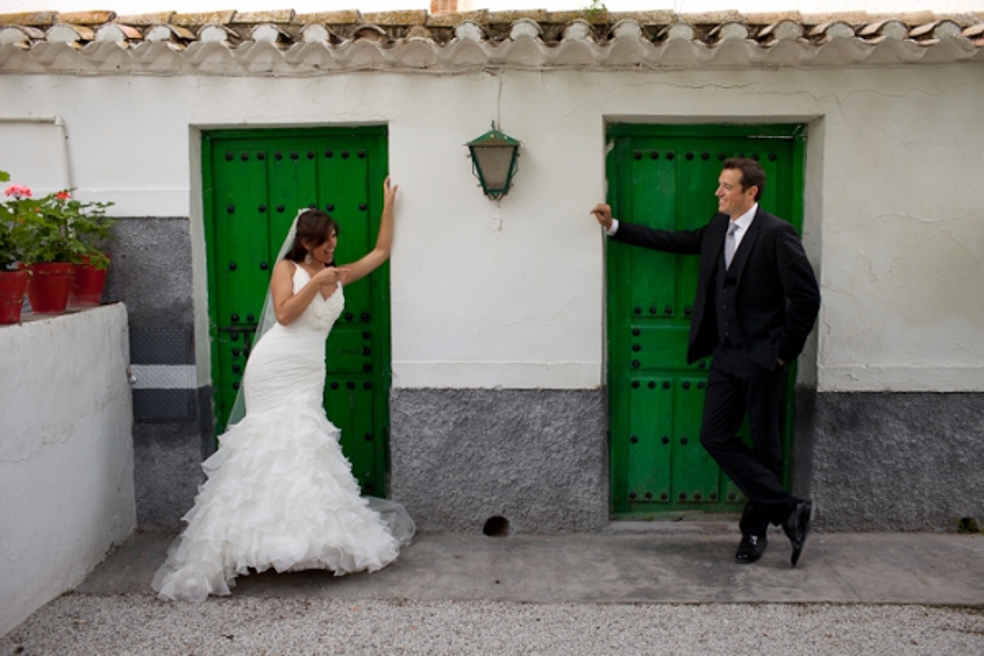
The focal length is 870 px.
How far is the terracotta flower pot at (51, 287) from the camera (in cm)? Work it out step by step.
Opposite edges: (51, 262), (51, 313)
True size ≈ 24.7 cm
Apparent size = 313 − 262 = 51 px
Depth = focal length × true size ÷ apparent size = 870 × 24.7 ÷ 51 = 421.4 cm
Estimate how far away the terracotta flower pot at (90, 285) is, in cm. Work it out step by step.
Opposite edges: (86, 259), (76, 306)
True size ≈ 25.0 cm
Apparent size = √((86 − 76)² + (306 − 259)²) = 48 px
Depth = focal length × true size ÷ apparent size = 870 × 25.0 ÷ 48 = 453.1 cm
